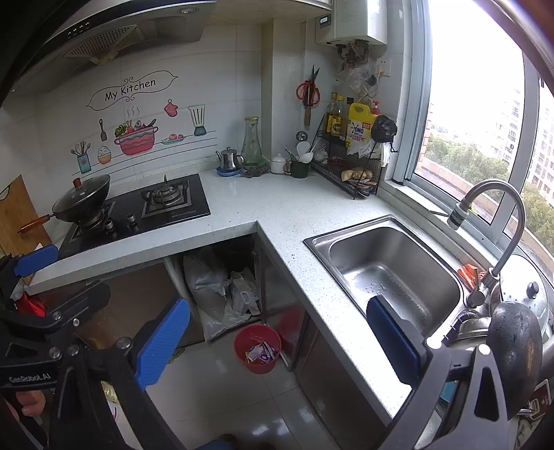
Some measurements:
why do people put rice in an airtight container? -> It keeps out moisture and insects so the rice lasts longer.
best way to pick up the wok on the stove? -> By its long handle, keeping it level
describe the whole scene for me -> It's a bright kitchen with an L-shaped white counter, a gas stove on the left and a metal basin by the window on the right. Bottles and cooking tools sit near the corner, and the tiled wall has kitchen-themed drawings on it. Black robot or gripper arms with blue pads reach in from both sides at the bottom.
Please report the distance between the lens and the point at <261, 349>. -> 100.0 cm
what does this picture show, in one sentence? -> A home kitchen with a corner counter, stove and large window, seen past a pair of black grippers with blue pads.
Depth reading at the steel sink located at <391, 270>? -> 73.5 cm
